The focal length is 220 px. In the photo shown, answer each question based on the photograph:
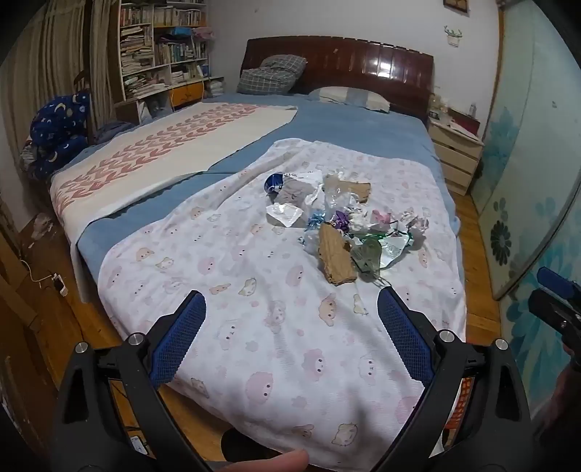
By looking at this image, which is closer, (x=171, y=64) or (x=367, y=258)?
(x=367, y=258)

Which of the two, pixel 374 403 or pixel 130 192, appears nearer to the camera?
pixel 374 403

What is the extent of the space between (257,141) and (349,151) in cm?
32.8

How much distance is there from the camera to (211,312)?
0.22 meters

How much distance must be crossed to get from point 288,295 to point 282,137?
0.70m

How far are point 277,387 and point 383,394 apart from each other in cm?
10.0

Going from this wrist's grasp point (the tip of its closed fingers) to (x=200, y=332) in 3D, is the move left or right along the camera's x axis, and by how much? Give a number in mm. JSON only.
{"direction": "left", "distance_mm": 91}

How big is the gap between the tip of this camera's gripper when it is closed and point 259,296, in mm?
130

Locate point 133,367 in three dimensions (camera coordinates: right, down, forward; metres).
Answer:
(-0.052, 0.045, 0.050)

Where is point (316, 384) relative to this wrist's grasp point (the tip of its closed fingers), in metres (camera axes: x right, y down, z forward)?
(0.024, 0.098, 0.032)

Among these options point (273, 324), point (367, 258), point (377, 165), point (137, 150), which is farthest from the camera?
point (137, 150)

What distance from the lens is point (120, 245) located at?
284mm

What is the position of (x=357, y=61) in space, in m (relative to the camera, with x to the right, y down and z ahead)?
(0.565, -1.438, 1.405)

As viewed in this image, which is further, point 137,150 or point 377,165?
point 137,150

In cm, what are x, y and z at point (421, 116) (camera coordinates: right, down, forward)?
(105.8, -93.7, 139.6)

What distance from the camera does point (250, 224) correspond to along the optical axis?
15.33 inches

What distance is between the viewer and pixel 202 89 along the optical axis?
184.1cm

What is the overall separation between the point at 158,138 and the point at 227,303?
0.97 metres

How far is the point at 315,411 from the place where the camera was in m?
0.14

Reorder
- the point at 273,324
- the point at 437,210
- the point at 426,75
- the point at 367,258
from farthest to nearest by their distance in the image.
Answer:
the point at 426,75 > the point at 437,210 > the point at 367,258 > the point at 273,324

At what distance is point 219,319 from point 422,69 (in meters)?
2.09

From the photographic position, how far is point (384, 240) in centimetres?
33.5

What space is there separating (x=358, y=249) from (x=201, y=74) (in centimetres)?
255.0

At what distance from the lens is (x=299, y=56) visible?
156.6 cm

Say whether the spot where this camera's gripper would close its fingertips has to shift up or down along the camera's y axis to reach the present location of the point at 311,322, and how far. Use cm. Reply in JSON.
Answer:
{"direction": "down", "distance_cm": 5.8}

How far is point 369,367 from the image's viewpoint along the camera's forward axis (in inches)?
7.00

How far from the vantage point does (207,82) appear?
190.1 centimetres
